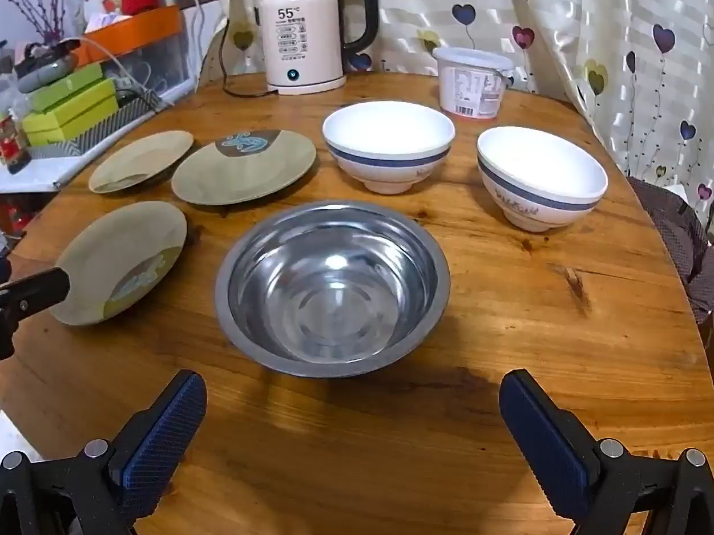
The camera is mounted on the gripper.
[INFO] the outer white bowl at pixel (574, 183) to the white electric kettle at pixel (301, 24) dist: 46.0 centimeters
[INFO] breadth of the steel bowl at pixel (333, 288): 12.9 centimeters
[INFO] true distance the inner white bowl at pixel (384, 129) to the steel bowl at pixel (333, 288): 17.2 centimeters
[INFO] the steel bowl at pixel (333, 288) compared to the white electric kettle, nearer: the steel bowl
